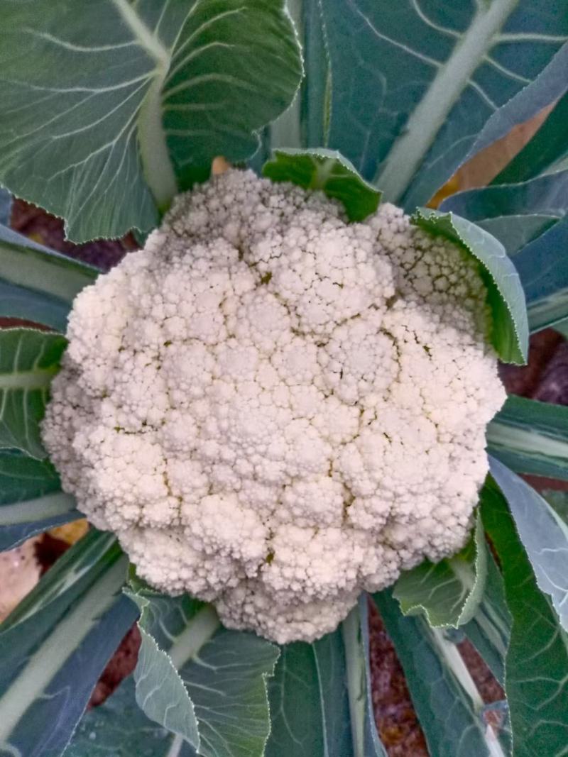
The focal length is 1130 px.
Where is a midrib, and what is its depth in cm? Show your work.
Location: (194, 636)
Opposite edges: (173, 664), (214, 610)
Size in the image = √((214 - 173)² + (664 - 610)²) = 68 px
True size ≈ 2.7 cm
Distance = focal length × true size / size in the image = 1130 × 2.7 / 68 = 44.9 cm
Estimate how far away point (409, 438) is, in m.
0.406
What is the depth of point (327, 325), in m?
0.404
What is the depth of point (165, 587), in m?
0.432
